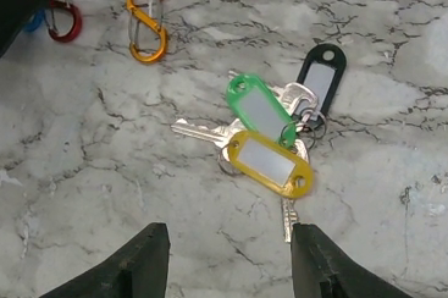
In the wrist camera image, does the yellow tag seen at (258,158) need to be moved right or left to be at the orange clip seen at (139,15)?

left

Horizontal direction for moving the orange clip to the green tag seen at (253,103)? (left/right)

right

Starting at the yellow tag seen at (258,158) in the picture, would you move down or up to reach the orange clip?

up

